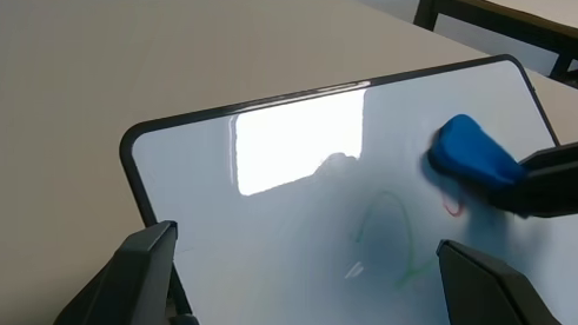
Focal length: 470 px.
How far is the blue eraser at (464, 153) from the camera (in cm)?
18.6
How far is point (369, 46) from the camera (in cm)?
48.4
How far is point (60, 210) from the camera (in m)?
0.244
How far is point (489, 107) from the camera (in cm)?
20.3
